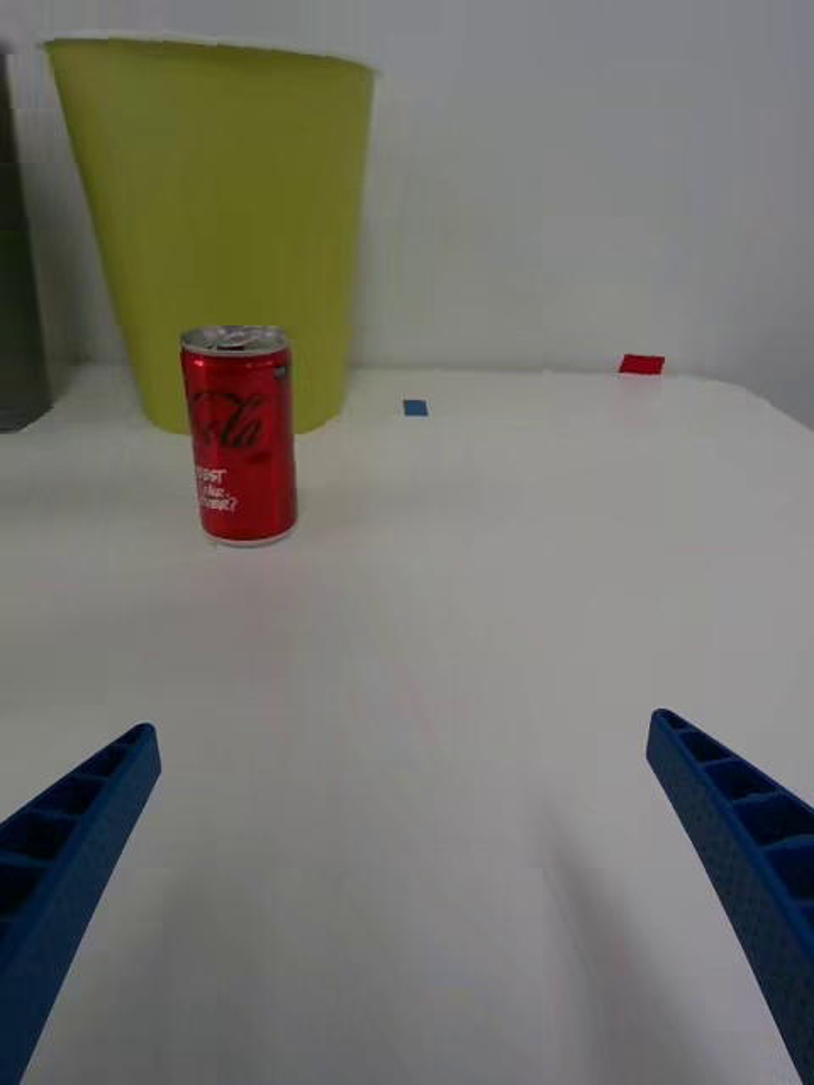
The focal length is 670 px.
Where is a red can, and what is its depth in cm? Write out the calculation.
Pixel: (239, 434)
Opposite edges: (233, 326), (246, 542)
Size in the image = √((246 - 233)² + (542 - 326)²) = 216 px
Actual size ≈ 10.9 cm
Distance = focal length × actual size / size in the image = 670 × 10.9 / 216 = 33.8 cm
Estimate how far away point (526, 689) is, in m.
0.272
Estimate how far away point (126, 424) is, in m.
0.488
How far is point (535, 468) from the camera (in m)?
0.457
